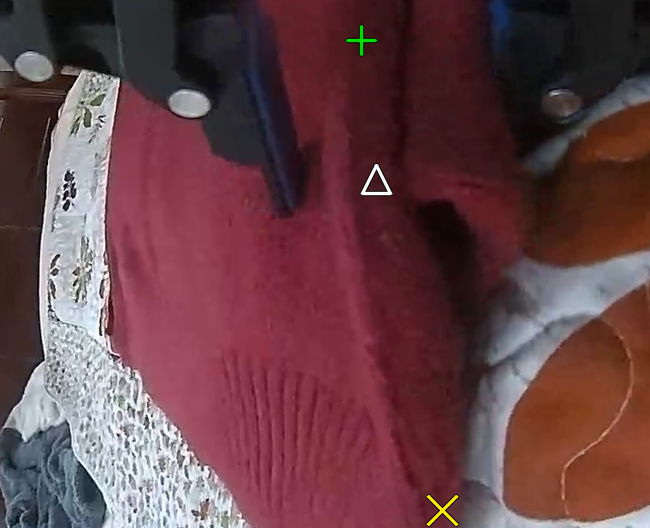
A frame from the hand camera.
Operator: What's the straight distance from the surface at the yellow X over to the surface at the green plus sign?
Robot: approx. 8.6 cm
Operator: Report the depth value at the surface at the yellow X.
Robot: approx. 8.8 cm
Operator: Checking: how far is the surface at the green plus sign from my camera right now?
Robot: approx. 8.5 cm
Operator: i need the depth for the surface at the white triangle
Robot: approx. 8.4 cm
